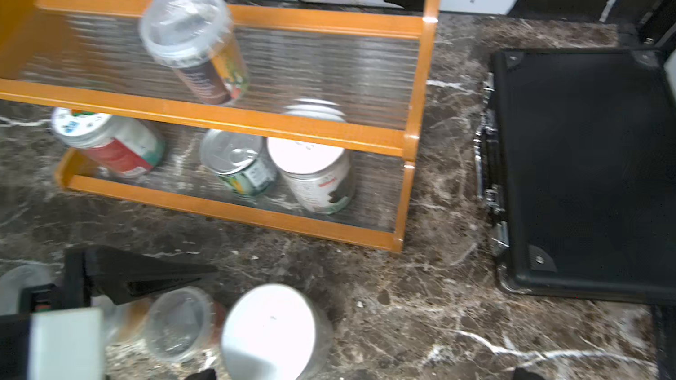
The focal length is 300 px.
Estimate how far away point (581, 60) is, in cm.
38.3
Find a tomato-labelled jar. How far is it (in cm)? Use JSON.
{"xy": [119, 141], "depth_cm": 38.0}
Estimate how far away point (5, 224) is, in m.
0.444
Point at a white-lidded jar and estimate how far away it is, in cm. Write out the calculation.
Position in the image: (185, 23)
Edge pixels: (175, 71), (229, 11)
Size in the image = sqrt((229 - 175)**2 + (71 - 11)**2) = 81 px
Physical size ~ 6.1 cm
Distance from the camera = focal length * physical size / size in the image = 300 * 6.1 / 81 = 22.6 cm
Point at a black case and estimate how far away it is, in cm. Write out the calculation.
Position in the image: (595, 190)
Edge pixels: (606, 50), (608, 299)
Size in the image = sqrt((608 - 606)**2 + (299 - 50)**2) = 249 px
Physical size ~ 29.3 cm
Distance from the camera = focal length * physical size / size in the image = 300 * 29.3 / 249 = 35.3 cm
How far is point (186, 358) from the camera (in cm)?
29.6
